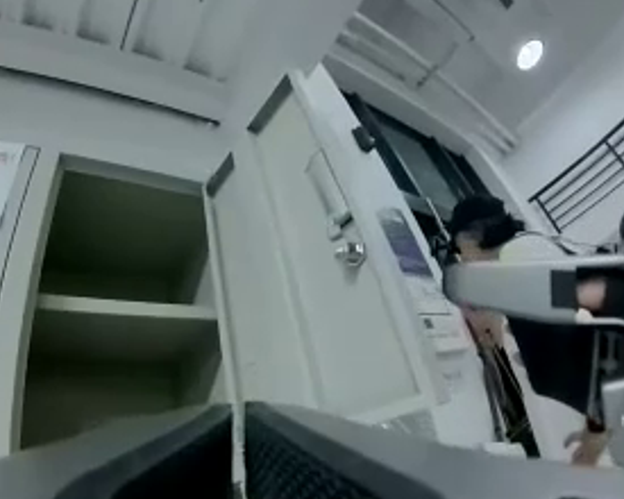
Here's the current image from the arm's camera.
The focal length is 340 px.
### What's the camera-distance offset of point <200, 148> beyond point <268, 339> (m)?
It's 0.98m deeper.

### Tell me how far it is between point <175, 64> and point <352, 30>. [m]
Straight line: 3.19m.

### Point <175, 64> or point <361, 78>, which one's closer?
Point <175, 64>.

